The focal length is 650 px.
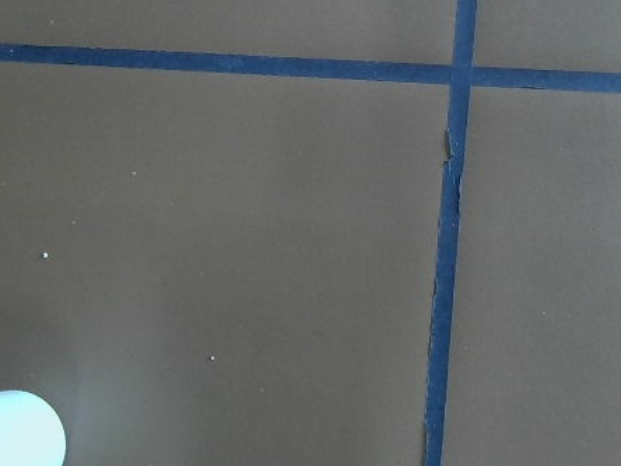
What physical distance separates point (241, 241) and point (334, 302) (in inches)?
2.34

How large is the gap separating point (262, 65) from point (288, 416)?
186 mm

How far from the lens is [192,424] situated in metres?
0.35

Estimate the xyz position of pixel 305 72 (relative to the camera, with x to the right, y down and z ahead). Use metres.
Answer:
(-0.002, -0.085, 0.342)

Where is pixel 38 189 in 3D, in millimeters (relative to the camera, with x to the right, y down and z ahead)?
(-148, -24, 363)

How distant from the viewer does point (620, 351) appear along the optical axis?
12.40 inches

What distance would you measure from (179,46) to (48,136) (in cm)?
8.8

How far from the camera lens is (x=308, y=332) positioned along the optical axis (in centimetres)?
33.9

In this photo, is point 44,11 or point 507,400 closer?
point 507,400

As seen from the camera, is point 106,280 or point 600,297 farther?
point 106,280

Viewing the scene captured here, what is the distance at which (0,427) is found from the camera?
30.3 centimetres

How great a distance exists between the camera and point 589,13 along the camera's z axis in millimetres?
321

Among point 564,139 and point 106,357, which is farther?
point 106,357

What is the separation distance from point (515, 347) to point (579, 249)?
5.9 centimetres

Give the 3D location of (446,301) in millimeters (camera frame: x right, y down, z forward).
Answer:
(70, 35, 329)

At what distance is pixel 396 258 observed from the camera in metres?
0.33

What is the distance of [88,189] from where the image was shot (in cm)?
35.9

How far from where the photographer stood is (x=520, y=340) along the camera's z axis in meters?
0.32

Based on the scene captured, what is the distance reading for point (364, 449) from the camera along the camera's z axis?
1.092 ft

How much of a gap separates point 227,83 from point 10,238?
0.15 m

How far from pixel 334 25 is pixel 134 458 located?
0.828ft
